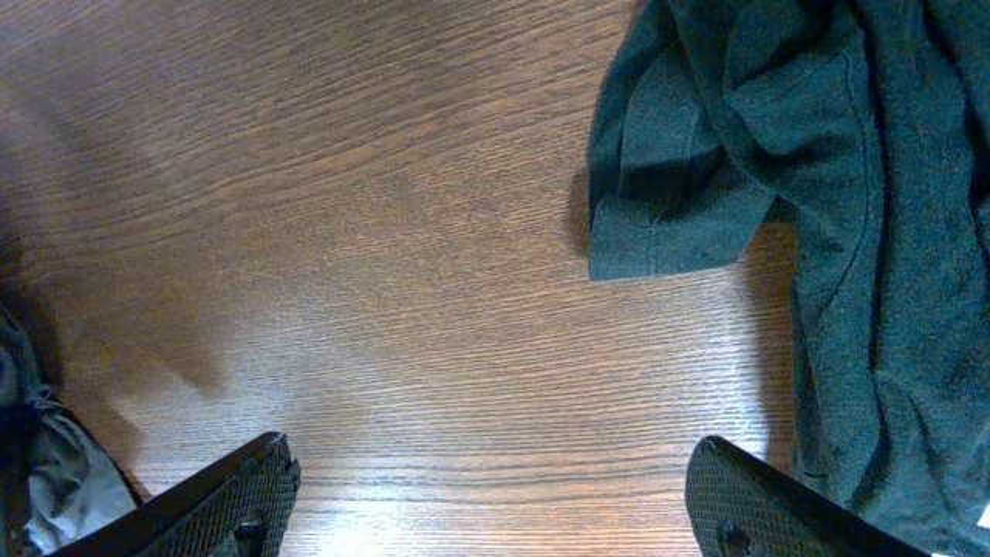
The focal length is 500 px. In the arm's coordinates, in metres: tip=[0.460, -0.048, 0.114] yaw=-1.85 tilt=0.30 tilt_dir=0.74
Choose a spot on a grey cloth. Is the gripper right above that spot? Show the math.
Grey cloth: at (78, 489)
Spot straight below the gripper: (566, 284)
Error right in the image ≈ -0.280 m
Error up in the image ≈ -0.145 m
Image right, in the arm's axes = (cos(yaw), sin(yaw)) = (cos(-1.85), sin(-1.85)) = (-0.276, -0.961)
Image up, in the arm's axes = (-sin(yaw), cos(yaw)) = (0.961, -0.276)
Move = error right · image right + error up · image up = -0.280 · (-0.276, -0.961) + (-0.145) · (0.961, -0.276) = (-0.062, 0.309) m
Target = tip + move = (0.460, -0.048) + (-0.062, 0.309) = (0.398, 0.261) m
Distance to move = √((-0.062)² + 0.309²) = 0.315 m
Lined up (within 0.02 m)? 0.315 ≥ 0.02, so no
